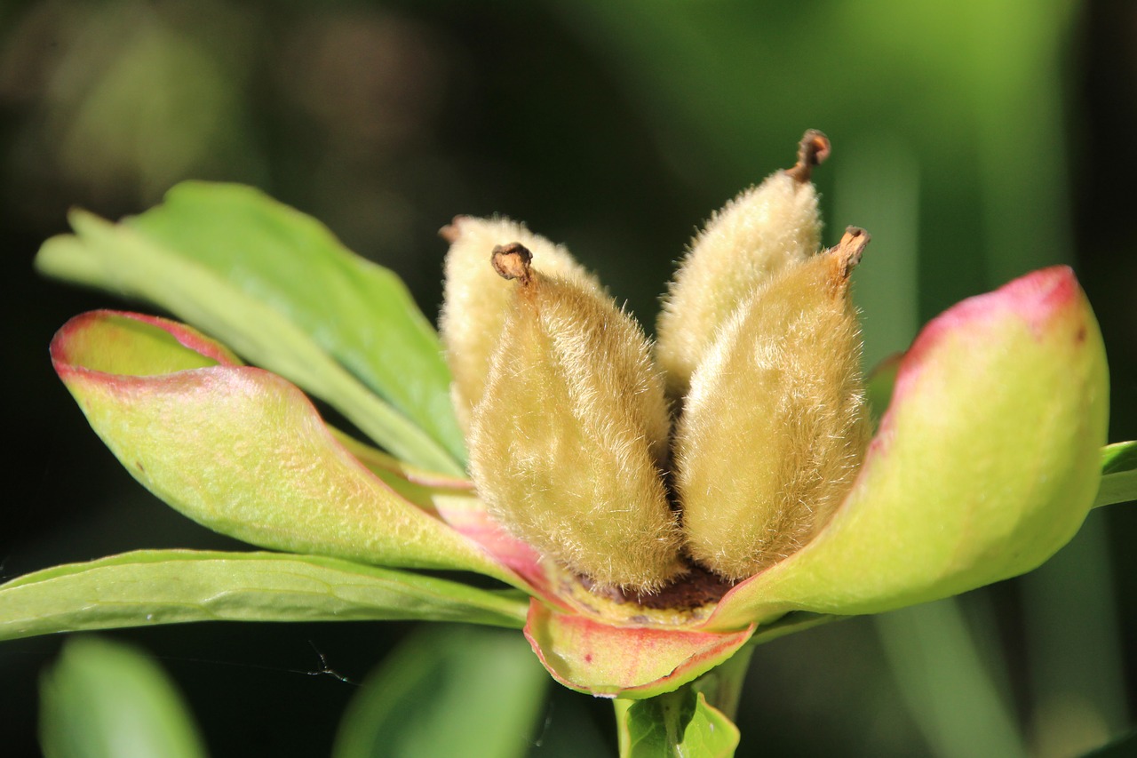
What's the depth of the pink tinged leaf located at (242, 447) in this frame?
10.3 centimetres
What's the camera depth reading for the peony seed pod located at (775, 418)?
9.9 centimetres
What depth does the camera see the seed pod cluster located at (616, 404) at?
10.2 centimetres
Please determine how far apart the seed pod cluster located at (616, 404) and the pink tinged leaf located at (242, 447) are.
2.5 centimetres
How far off is the point at (547, 333) from whoever took this picture?
9.9 centimetres
From the camera's point of view, is the point at (1032, 325) more than 14 centimetres away?
no
is the point at (1043, 383) further away than 13 centimetres from cam
no
What distance is the point at (527, 474) from the camera at?
10.2 centimetres
